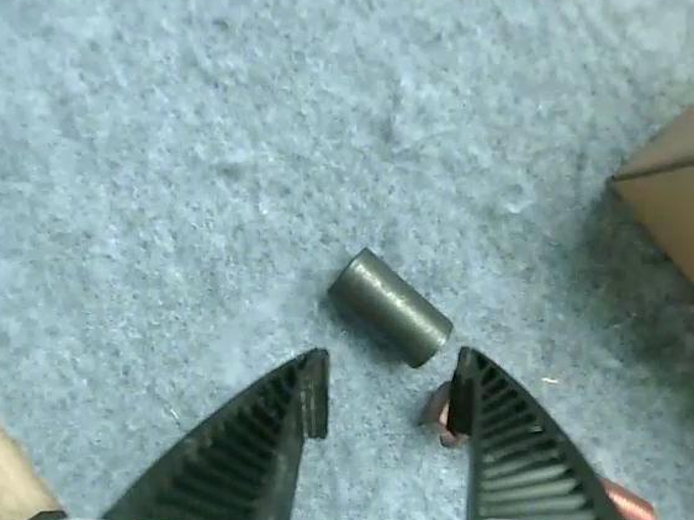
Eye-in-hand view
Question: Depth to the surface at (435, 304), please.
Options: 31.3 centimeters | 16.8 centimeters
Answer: 16.8 centimeters

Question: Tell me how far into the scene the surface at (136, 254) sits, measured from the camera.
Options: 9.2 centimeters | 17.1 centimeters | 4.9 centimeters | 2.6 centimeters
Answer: 17.1 centimeters

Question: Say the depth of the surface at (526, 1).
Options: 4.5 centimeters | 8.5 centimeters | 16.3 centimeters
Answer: 16.3 centimeters

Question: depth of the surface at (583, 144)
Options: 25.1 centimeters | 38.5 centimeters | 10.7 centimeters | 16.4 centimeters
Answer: 16.4 centimeters

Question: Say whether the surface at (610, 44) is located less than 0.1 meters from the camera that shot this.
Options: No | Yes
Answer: No

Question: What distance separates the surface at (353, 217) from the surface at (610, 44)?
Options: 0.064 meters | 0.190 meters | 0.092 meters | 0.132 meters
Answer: 0.092 meters

